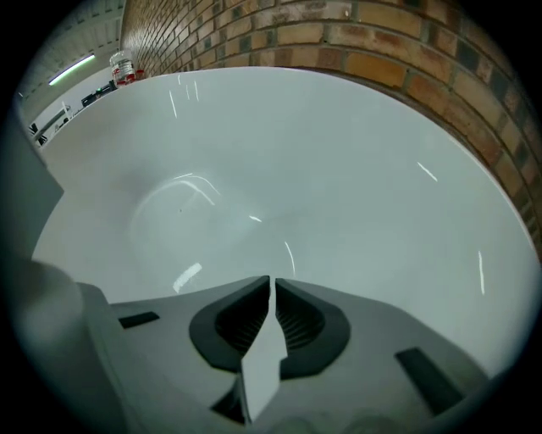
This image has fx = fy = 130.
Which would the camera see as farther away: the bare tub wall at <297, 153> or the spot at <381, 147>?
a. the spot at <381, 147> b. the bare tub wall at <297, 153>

b.

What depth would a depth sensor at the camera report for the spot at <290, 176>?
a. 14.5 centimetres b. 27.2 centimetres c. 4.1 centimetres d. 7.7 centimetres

b.

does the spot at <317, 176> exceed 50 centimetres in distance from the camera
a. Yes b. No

b.

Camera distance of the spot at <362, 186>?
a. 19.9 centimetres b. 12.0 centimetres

a.

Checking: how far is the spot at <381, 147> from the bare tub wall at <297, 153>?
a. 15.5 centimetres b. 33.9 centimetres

a.

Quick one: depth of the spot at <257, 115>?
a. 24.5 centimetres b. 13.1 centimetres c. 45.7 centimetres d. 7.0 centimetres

a.

